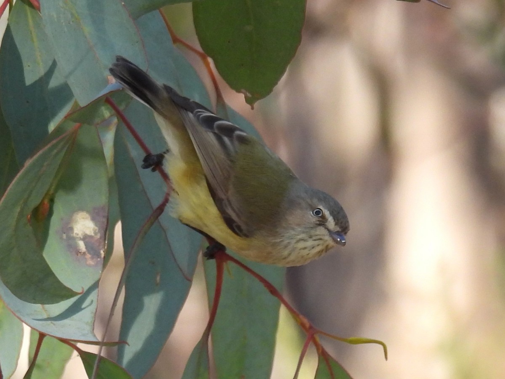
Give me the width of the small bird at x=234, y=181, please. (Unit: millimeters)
31 millimeters
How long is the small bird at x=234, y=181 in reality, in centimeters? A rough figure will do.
8 centimeters
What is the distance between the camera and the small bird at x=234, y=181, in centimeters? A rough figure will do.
28 centimeters
